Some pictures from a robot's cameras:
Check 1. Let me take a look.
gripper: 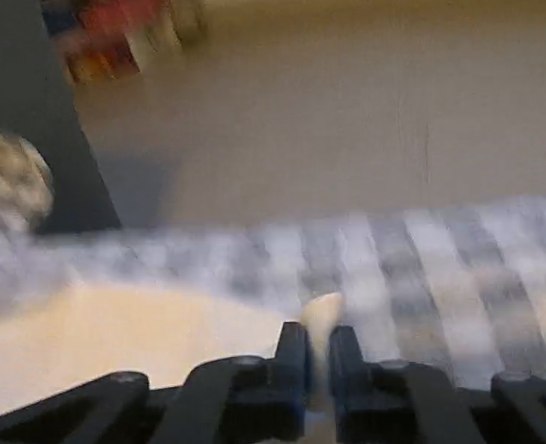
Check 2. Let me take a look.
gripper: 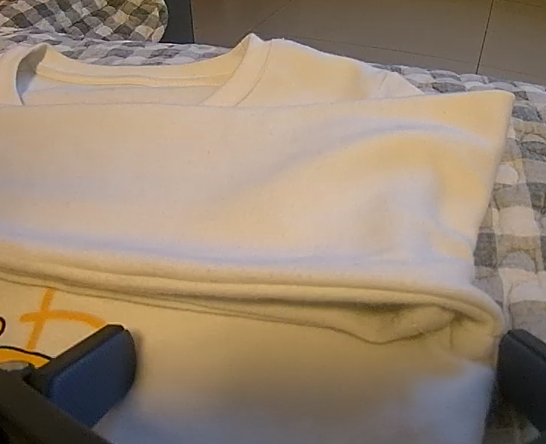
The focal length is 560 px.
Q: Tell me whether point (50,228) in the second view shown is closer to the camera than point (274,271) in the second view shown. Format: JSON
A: {"answer": false}
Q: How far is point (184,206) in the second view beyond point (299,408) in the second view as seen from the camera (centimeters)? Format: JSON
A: {"answer_cm": 4.4}
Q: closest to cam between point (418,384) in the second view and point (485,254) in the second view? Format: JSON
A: {"answer": "point (418,384) in the second view"}
